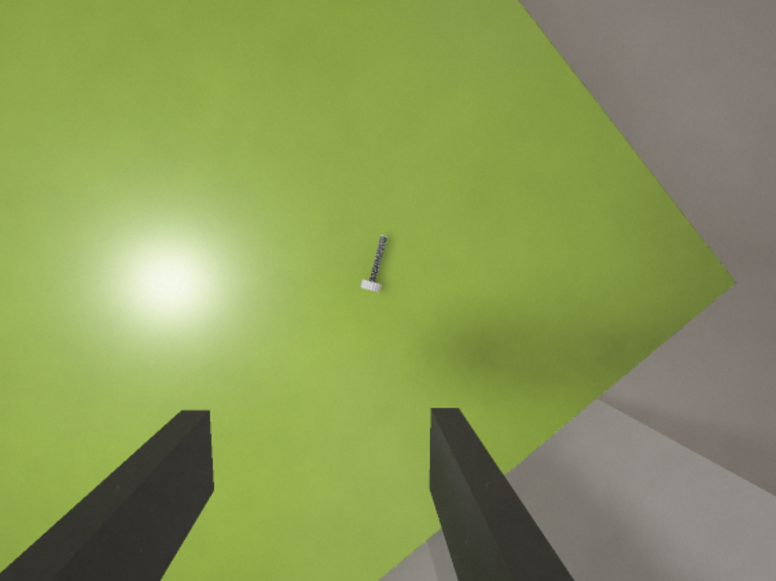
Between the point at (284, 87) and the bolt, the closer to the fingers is the bolt.
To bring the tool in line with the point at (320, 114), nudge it left.
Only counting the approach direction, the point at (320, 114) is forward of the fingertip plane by 6.6 inches.
